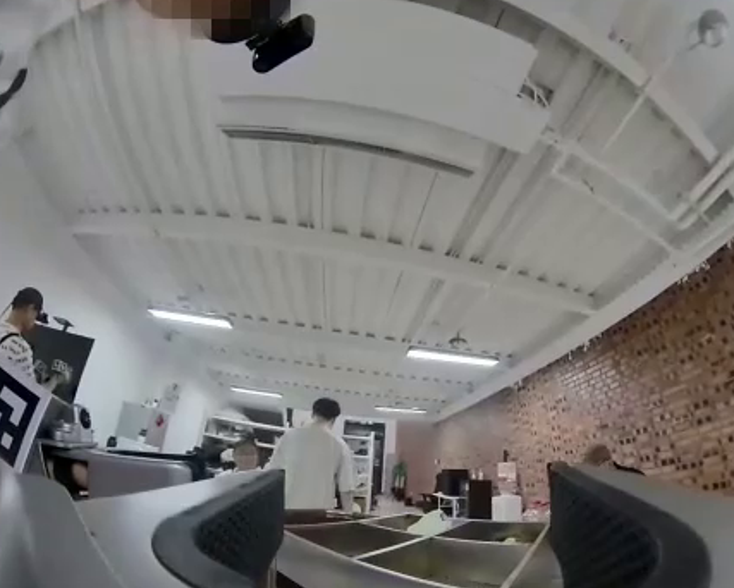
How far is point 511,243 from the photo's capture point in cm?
199.1

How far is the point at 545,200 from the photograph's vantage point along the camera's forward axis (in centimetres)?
160.3

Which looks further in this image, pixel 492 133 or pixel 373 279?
pixel 373 279

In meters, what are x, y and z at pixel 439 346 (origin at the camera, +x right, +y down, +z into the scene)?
(1.044, 0.759, 3.632)

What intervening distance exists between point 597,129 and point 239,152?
2.347 m

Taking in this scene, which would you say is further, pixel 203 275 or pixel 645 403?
pixel 203 275

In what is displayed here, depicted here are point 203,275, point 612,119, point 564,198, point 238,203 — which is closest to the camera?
point 612,119

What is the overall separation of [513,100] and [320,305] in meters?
2.693

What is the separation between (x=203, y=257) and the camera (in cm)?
269.5

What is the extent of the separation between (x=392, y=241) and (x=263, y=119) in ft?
4.340

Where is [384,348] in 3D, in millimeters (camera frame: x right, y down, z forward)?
(231, 758, 3602)

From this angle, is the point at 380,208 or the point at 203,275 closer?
the point at 380,208

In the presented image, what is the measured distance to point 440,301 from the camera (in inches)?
106.93

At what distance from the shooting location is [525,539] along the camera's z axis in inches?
15.11

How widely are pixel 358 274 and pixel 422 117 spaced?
5.452ft

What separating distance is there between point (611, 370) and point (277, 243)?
3274mm

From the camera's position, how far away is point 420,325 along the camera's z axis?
319.1 cm

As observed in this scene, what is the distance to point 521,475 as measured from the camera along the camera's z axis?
2.571 metres

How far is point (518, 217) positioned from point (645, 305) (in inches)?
59.16

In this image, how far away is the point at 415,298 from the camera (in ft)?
9.177

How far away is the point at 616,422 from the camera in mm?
1529

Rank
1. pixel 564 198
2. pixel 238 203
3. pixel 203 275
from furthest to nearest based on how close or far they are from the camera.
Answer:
pixel 203 275, pixel 238 203, pixel 564 198

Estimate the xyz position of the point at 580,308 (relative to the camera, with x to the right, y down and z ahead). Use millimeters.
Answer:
(2187, 88, 2146)
